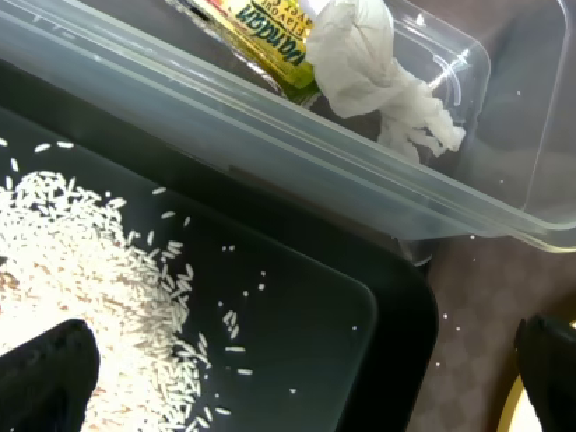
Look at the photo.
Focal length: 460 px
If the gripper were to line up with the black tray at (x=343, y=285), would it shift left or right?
It's right for the black tray at (x=343, y=285).
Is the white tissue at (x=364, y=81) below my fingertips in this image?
No.
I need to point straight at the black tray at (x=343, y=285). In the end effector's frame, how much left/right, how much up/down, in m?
Go 0.02 meters to the right and 0.07 meters down.
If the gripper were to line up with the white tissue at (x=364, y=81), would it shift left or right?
It's right for the white tissue at (x=364, y=81).
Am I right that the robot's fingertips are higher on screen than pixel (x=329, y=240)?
No.
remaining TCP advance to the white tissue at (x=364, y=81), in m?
That'd be 0.12 meters.
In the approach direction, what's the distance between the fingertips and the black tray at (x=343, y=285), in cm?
About 10 centimeters, forward only.
